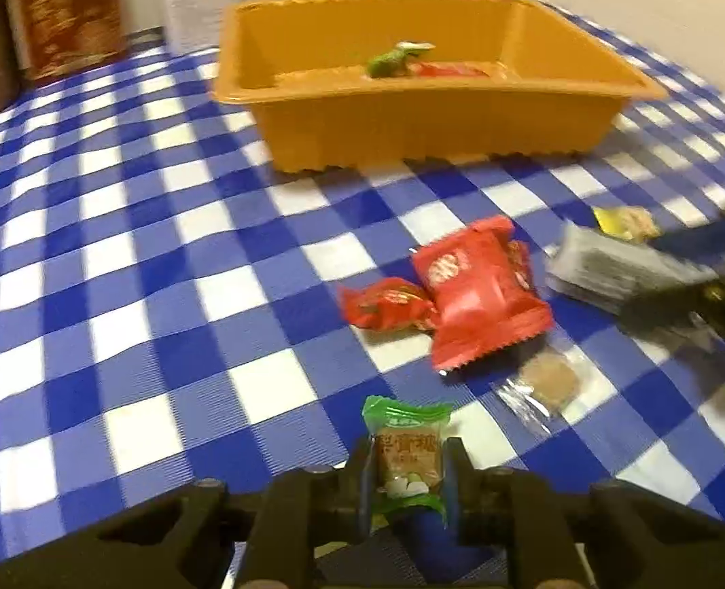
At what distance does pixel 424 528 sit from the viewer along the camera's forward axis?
0.510 feet

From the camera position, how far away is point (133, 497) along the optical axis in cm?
15.9

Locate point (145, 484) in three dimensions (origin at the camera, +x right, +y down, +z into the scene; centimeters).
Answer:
(-8.0, 6.7, 16.3)

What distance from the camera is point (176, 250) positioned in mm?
250

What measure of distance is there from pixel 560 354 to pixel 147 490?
17.3cm

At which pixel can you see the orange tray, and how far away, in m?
(426, 92), 0.253 m

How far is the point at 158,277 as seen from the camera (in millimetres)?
235

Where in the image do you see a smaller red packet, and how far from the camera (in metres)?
(385, 302), 0.201 metres

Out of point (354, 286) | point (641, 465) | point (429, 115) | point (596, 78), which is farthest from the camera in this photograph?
point (596, 78)

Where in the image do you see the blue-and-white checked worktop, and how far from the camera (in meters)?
(86, 302), 0.223 meters

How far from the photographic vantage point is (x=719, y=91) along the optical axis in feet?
1.473

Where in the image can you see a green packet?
(395, 61)

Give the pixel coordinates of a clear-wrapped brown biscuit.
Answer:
[548, 380]

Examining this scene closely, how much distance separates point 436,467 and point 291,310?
0.347 feet

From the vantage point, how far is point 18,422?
0.175 meters

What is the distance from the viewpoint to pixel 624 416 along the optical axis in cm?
18.3

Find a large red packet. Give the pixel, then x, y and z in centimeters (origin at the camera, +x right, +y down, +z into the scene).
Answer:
(480, 295), at (4.3, 0.0, 18.4)

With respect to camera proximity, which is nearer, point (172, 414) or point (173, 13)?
point (172, 414)

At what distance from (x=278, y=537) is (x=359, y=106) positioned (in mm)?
227

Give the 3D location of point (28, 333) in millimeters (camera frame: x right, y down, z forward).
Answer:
(-163, 16, 208)

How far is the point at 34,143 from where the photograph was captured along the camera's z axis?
13.19 inches

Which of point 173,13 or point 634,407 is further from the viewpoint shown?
point 173,13
